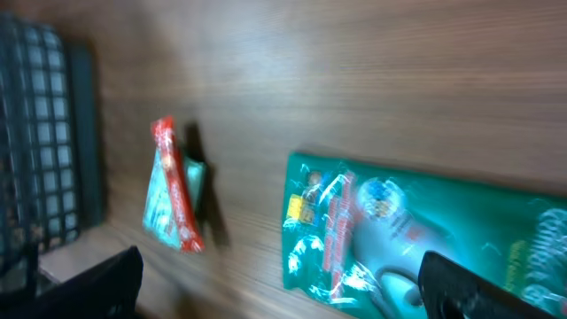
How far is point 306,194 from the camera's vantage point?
0.836 feet

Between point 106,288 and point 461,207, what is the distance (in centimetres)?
20.9

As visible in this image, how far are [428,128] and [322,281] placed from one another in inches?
6.16

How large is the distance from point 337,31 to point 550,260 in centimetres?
21.6

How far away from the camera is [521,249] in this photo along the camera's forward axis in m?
0.180

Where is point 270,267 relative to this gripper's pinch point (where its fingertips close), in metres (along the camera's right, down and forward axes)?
(-0.011, 0.082, 0.213)

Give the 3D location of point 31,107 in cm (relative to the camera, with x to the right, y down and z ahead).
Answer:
(-34.2, -7.0, 39.0)

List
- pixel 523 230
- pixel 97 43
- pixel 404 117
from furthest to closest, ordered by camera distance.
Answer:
pixel 97 43 > pixel 404 117 > pixel 523 230

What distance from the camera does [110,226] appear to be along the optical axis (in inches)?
19.21

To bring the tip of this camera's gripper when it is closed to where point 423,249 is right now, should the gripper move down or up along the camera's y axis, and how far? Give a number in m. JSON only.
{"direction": "down", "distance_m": 0.032}

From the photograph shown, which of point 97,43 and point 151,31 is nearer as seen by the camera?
point 151,31

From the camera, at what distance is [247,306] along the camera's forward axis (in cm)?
33.3

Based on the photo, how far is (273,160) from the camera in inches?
11.46

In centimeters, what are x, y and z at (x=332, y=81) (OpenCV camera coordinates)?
(4.5, -6.6, 24.8)

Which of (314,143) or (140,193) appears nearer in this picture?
(314,143)

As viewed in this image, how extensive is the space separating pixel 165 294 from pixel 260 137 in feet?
0.973

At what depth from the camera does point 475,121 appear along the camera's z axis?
196mm

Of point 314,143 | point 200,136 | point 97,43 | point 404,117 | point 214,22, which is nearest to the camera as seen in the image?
point 404,117

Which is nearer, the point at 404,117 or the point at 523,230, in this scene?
the point at 523,230

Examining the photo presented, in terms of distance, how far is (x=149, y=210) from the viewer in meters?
0.359

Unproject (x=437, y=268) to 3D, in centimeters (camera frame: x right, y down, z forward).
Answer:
(4.6, 3.3, 8.4)

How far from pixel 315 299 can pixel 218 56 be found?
0.274 metres

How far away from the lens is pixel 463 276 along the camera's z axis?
0.242ft

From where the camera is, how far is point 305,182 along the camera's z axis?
0.256 meters

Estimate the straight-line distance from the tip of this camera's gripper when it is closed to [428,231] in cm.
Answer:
15.6

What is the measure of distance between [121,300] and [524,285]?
226 mm

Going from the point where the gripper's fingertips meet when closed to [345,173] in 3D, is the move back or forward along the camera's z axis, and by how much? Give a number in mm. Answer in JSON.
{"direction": "forward", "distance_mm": 143}
